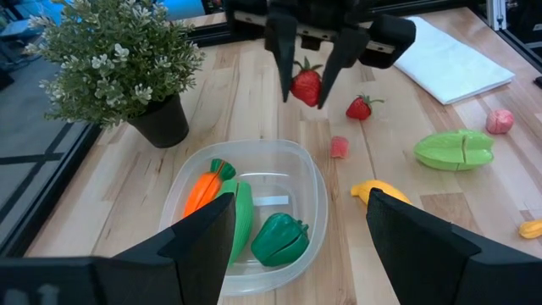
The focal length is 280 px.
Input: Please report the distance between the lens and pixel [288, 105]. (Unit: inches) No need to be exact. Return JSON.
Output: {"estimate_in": 18}
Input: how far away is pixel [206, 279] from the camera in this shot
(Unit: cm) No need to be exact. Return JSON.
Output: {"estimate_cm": 7}
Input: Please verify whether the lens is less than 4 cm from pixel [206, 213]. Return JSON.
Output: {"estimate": false}
